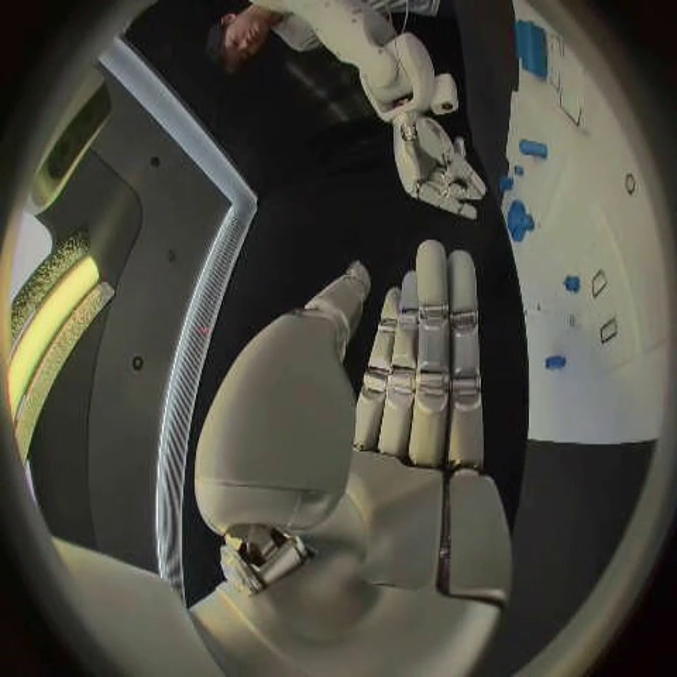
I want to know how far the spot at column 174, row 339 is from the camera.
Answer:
about 43.9 inches
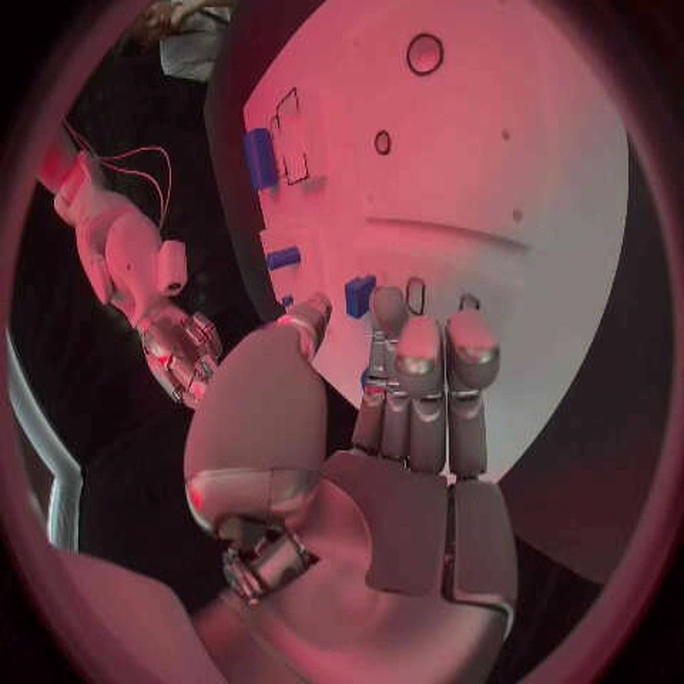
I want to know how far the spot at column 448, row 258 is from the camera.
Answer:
about 4.1 inches
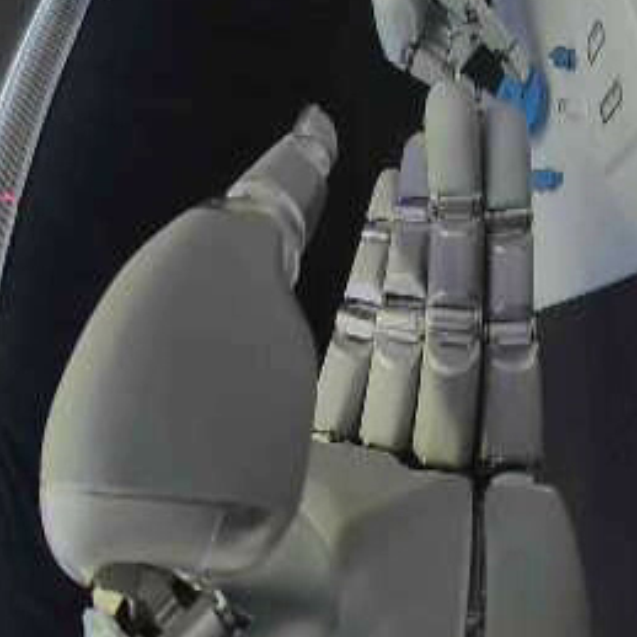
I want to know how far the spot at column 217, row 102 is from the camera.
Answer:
about 29.9 inches
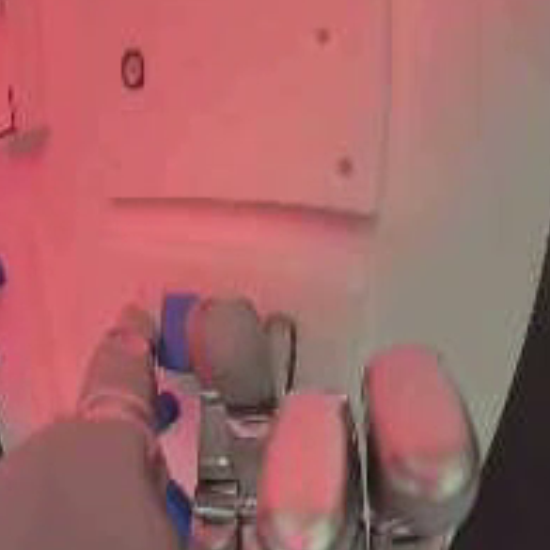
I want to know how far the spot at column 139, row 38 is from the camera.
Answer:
about 5.5 inches
